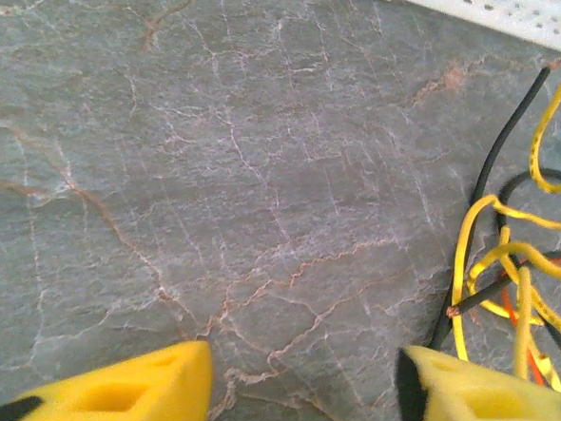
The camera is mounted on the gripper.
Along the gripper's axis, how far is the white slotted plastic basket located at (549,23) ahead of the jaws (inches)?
I'd say 4.7 inches.
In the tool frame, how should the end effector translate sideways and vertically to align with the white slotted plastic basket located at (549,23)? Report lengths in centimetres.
You'd move 10.7 centimetres right and 8.2 centimetres up.
